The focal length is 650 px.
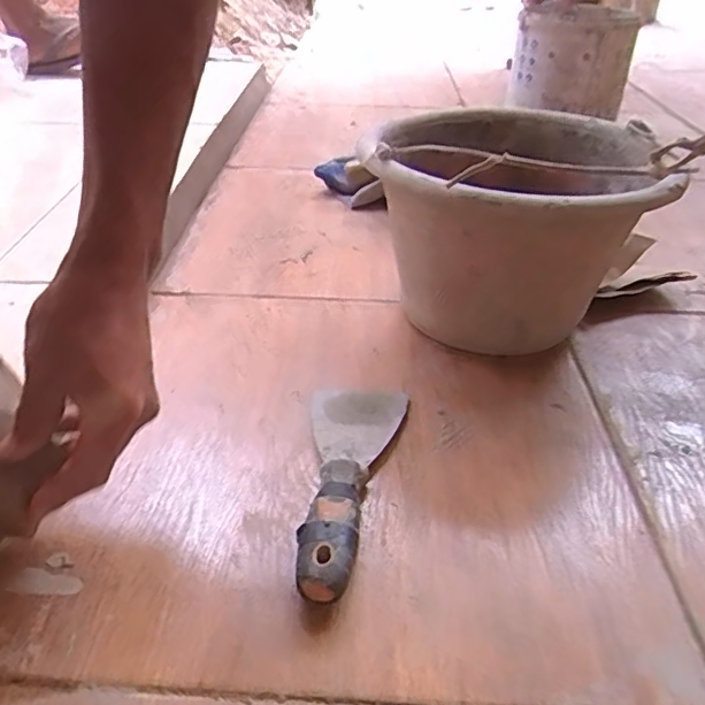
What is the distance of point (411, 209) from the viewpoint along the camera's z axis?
495mm

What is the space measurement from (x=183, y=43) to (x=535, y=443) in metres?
0.339

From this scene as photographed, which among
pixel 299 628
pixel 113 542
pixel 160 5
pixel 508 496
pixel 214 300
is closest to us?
pixel 160 5

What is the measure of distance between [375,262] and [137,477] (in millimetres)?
370

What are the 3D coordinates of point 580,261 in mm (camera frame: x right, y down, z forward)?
(165, -66, 482)

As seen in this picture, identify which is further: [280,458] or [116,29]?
[280,458]

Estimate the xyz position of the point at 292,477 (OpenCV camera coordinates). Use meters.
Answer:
(-0.040, 0.084, 0.430)

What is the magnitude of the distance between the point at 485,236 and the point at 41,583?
0.364 metres

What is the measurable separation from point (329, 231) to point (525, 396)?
0.349 metres

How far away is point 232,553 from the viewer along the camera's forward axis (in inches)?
14.91

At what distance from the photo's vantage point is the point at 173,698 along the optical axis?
304 mm

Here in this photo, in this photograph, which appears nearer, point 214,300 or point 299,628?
point 299,628

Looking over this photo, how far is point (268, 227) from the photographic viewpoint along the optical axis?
30.48 inches

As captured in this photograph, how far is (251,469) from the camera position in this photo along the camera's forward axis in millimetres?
438

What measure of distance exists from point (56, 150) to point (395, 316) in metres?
0.783

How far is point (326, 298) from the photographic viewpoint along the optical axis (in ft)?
2.069

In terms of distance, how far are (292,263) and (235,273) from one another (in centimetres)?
6.2

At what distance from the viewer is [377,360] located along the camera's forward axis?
1.844 ft

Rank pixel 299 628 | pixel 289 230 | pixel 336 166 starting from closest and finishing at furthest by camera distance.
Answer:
pixel 299 628, pixel 289 230, pixel 336 166

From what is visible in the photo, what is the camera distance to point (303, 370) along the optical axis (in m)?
0.546

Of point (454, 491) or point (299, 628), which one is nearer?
point (299, 628)

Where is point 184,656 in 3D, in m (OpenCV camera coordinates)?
(-0.086, 0.155, 0.322)

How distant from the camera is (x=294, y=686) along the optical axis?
1.020 ft
